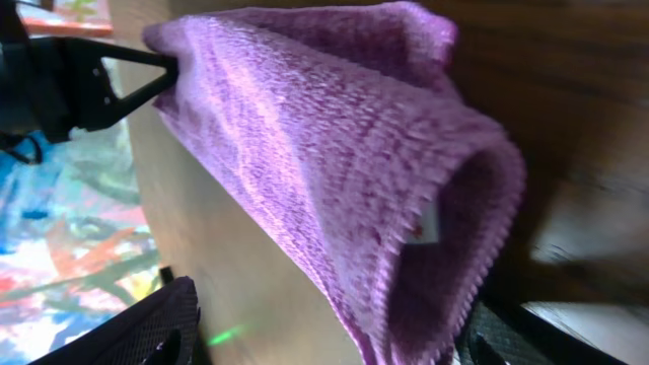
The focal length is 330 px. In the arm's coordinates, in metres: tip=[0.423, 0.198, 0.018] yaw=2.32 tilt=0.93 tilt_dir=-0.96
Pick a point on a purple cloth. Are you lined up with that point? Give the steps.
Purple cloth: at (314, 110)
Going straight down, the gripper lands at: (397, 263)
Gap right in the picture ≈ -0.001 m
Gap up in the picture ≈ 0.054 m
Picture right, in the arm's axes = (cos(yaw), sin(yaw)) = (cos(2.32), sin(2.32)) = (-0.681, 0.732)
Picture up, in the arm's axes = (-sin(yaw), cos(yaw)) = (-0.732, -0.681)
Move = gap right · picture right + gap up · picture up = -0.001 · (-0.681, 0.732) + 0.054 · (-0.732, -0.681) = (-0.039, -0.038) m
Goal = tip + move = (0.423, 0.198) + (-0.039, -0.038) = (0.384, 0.160) m
Distance to move = √((-0.039)² + (-0.038)²) = 0.054 m
Lined up (within 0.02 m)? 0.054 ≥ 0.02, so no
